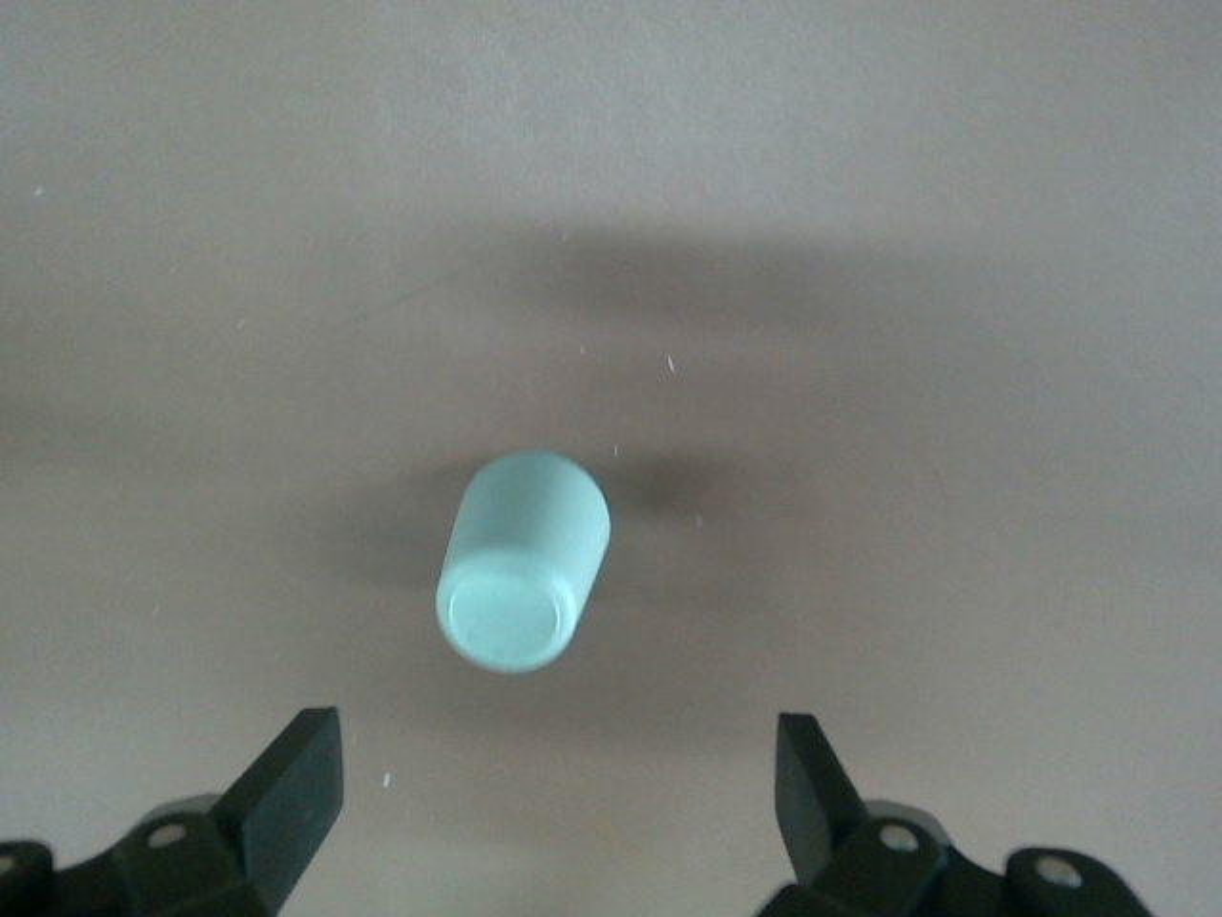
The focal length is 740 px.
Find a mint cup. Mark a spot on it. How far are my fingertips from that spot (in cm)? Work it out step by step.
Where the fingertips would meet: pixel (567, 730), depth ≈ 16.4 cm
Mint cup: pixel (531, 526), depth ≈ 30.0 cm
Ahead = object depth - fingertip depth = 30.0 - 16.4 = 13.6 cm
Right of the fingertips ≈ -2.3 cm
Down from the fingertips ≈ -3.4 cm
Distance = √(ahead² + right² + down²) = √(13.6² + (-2.3)² + (-3.4)²) = 14.2 cm
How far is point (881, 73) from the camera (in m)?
0.287
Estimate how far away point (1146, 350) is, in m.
0.322
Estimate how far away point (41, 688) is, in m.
0.418
